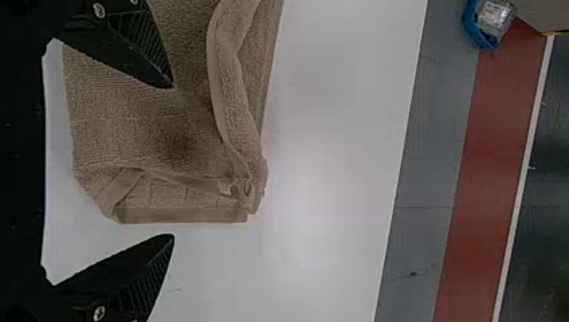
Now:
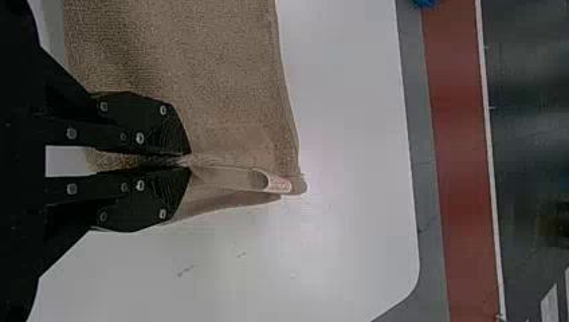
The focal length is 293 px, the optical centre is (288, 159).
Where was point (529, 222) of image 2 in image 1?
[541, 296]
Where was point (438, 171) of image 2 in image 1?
[452, 218]
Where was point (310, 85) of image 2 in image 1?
[295, 138]
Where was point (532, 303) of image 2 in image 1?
out of view
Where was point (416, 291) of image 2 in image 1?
out of view
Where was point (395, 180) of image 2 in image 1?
[366, 247]
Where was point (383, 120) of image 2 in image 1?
[369, 184]
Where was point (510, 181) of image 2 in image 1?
[531, 249]
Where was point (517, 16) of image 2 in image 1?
out of view
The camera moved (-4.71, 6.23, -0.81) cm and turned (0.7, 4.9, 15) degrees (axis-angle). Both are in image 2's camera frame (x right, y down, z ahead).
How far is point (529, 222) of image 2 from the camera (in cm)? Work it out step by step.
Same point in image 1: (541, 296)
Lens distortion: small
Corrected for the turn = (541, 296) rotated by (-0.7, -4.9, -15) degrees = (526, 228)
Disparity in y = 228 - 222 = 6 px, too small to triangulate
Estimated depth: about 300.4 cm
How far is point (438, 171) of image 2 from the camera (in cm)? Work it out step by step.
Same point in image 1: (452, 218)
Lens distortion: small
Corrected for the turn = (452, 218) rotated by (-0.7, -4.9, -15) degrees = (431, 180)
Disparity in y = 180 - 171 = 9 px, too small to triangulate
Estimated depth: about 196.2 cm
